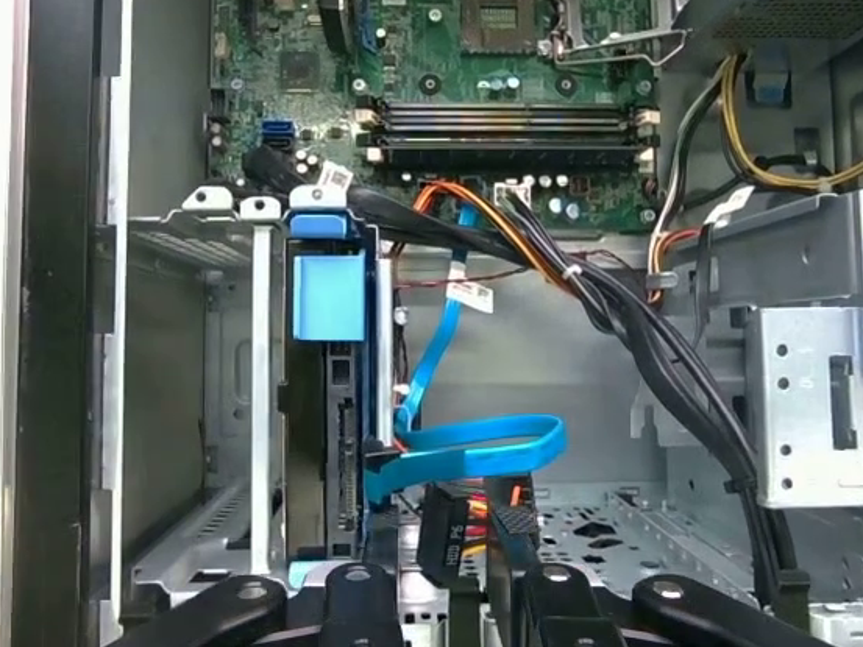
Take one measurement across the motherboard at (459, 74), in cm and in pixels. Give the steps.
Actual span ≈ 24.2 cm
Edge pixels: (213, 74), (654, 74)
Apparent span = 654 − 213 = 441 px
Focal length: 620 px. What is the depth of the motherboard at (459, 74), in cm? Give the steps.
Depth = focal length × actual span ÷ apparent span = 620 × 24.2 ÷ 441 = 34.0 cm
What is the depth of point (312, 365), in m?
0.193
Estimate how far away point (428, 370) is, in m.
0.279
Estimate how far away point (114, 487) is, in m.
0.176
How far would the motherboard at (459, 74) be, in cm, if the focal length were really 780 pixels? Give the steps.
Depth = focal length × actual span ÷ apparent span = 780 × 24.2 ÷ 441 = 42.8 cm
